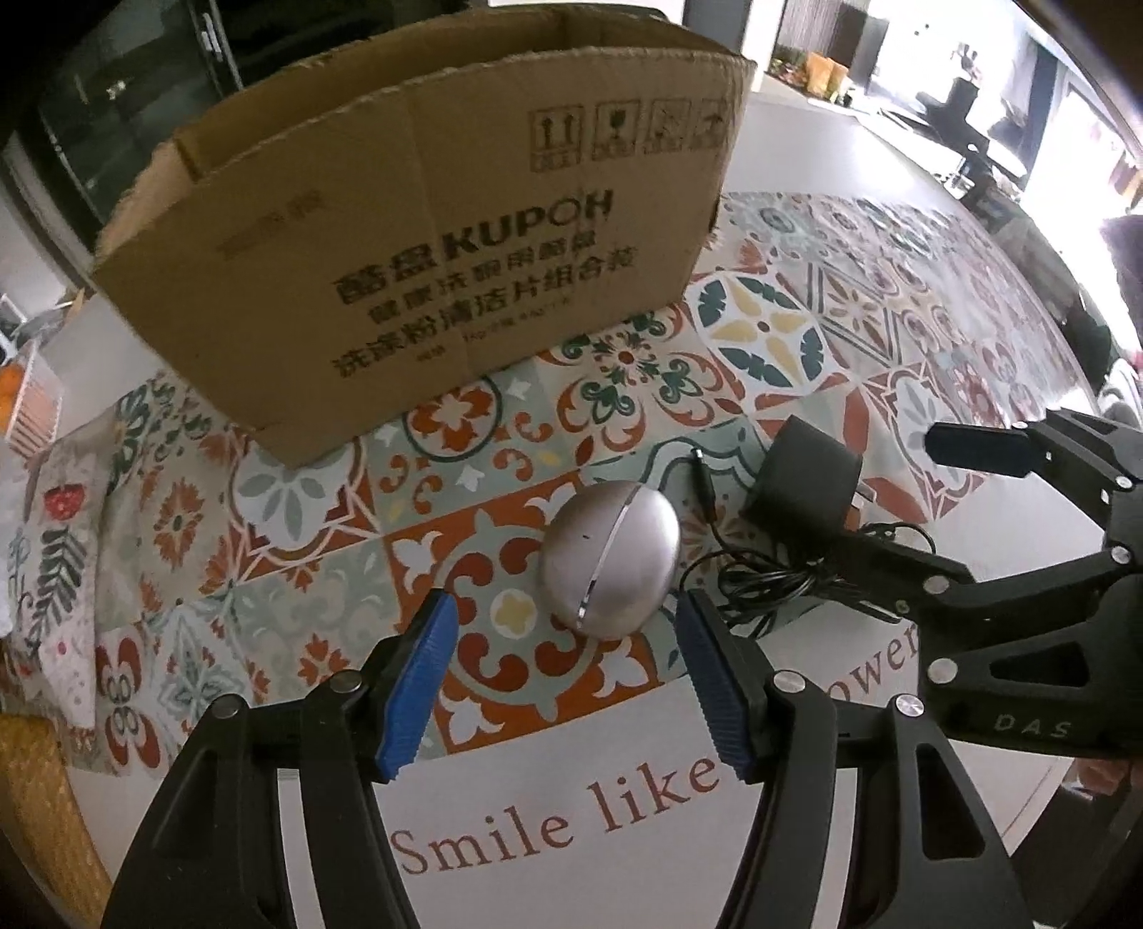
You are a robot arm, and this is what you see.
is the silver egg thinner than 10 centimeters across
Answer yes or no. yes
